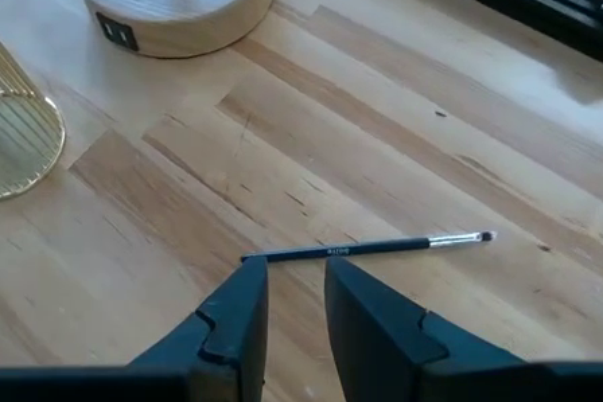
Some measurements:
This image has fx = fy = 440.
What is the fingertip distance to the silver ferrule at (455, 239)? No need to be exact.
I estimate 0.17 m.
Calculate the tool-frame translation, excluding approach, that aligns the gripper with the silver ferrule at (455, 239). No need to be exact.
You'd move 0.10 m right and 0.05 m down.
